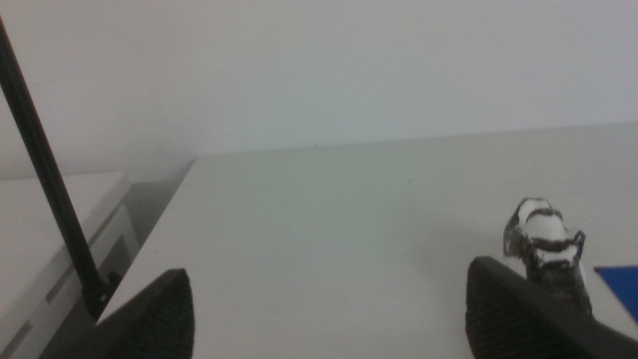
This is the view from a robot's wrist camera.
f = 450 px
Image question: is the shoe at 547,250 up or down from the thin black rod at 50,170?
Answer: down
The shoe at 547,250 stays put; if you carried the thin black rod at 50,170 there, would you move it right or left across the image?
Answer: right
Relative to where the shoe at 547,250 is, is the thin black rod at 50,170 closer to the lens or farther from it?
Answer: farther
